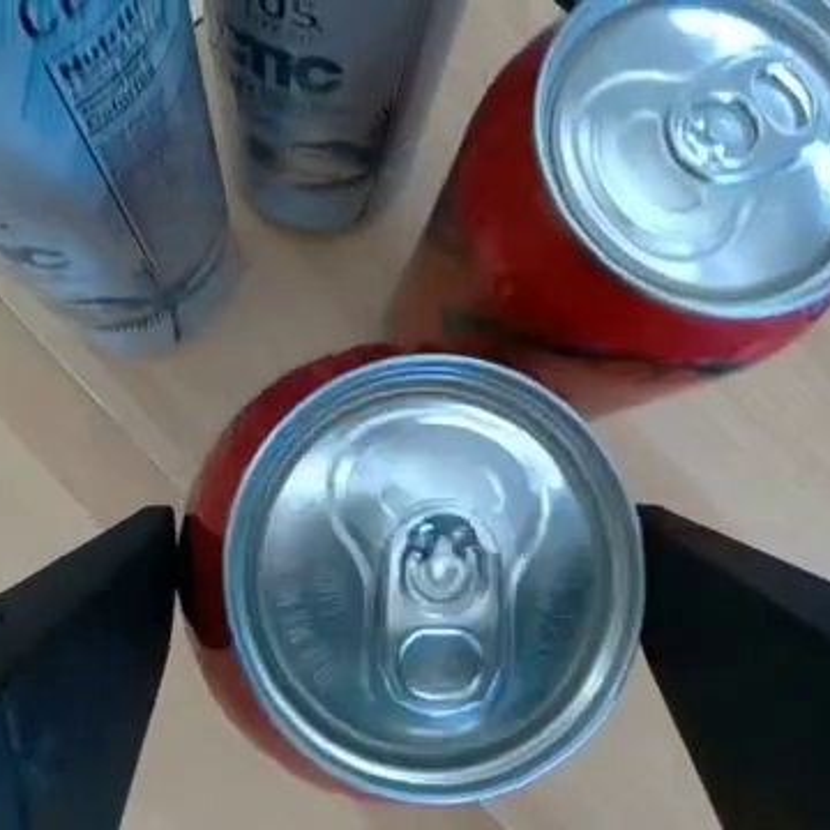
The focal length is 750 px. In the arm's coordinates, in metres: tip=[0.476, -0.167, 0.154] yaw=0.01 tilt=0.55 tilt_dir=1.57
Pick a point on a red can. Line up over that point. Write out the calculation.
Red can: pixel (416, 605)
Going straight down, the gripper lands at: (404, 544)
Offset right in the picture ~ 0.000 m
Offset up in the picture ~ -0.007 m
Picture right, in the arm's axes = (cos(yaw), sin(yaw)) = (cos(0.01), sin(0.01)) = (1.000, 0.010)
Picture up, in the arm's axes = (-sin(yaw), cos(yaw)) = (-0.010, 1.000)
Move = offset right * picture right + offset up * picture up = 0.000 * (1.000, 0.010) + (-0.007) * (-0.010, 1.000) = (0.000, -0.007) m
Goal = tip + move = (0.476, -0.167) + (0.000, -0.007) = (0.476, -0.174) m
Distance to move = sqrt(0.000**2 + (-0.007)**2) = 0.007 m
Lined up already (within 0.02 m)? 0.007 < 0.02, so yes
